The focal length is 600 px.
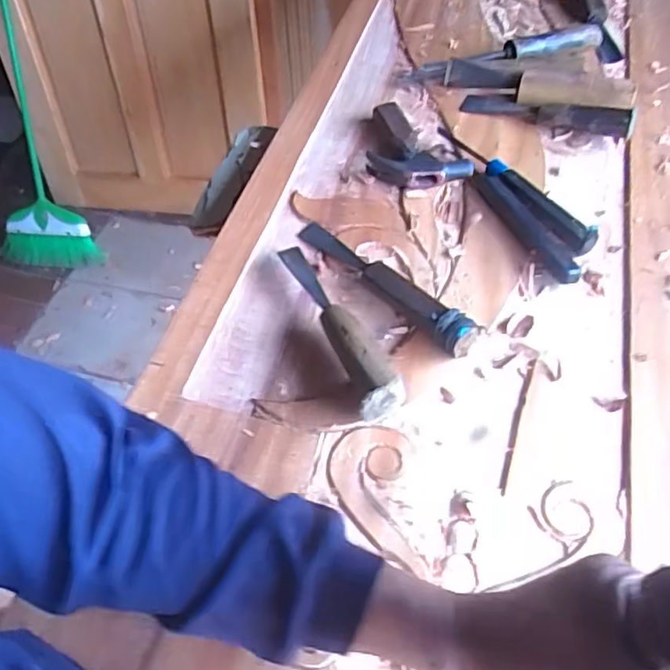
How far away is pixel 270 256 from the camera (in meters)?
0.611

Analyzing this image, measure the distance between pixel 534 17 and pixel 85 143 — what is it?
1509mm

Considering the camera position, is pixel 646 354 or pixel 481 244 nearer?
pixel 646 354

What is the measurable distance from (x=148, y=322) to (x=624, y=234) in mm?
1452

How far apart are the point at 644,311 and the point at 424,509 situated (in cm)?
27.8

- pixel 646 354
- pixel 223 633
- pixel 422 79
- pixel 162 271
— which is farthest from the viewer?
pixel 162 271

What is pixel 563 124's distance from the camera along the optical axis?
0.692 meters

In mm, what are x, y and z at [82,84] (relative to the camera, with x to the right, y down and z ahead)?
(-758, -751, 1783)

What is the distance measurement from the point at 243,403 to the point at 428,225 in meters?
0.267

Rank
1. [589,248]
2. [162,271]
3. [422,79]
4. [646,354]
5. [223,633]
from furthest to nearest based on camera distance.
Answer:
1. [162,271]
2. [422,79]
3. [589,248]
4. [646,354]
5. [223,633]

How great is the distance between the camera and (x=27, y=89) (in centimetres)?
182.2

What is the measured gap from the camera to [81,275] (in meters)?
1.857

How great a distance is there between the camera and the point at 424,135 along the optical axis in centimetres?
71.4

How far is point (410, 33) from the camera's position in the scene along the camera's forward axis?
85.1cm

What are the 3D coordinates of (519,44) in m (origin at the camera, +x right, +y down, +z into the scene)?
(0.236, -0.371, 0.768)

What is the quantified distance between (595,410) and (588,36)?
54.0 cm

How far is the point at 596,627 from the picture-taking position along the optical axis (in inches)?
10.61

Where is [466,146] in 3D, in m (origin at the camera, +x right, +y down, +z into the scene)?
(0.149, -0.214, 0.682)

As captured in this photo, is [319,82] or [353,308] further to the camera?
[319,82]

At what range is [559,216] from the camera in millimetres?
595

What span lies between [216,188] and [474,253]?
32.9 centimetres

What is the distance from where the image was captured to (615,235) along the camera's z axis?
0.603 meters

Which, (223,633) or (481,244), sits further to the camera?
(481,244)
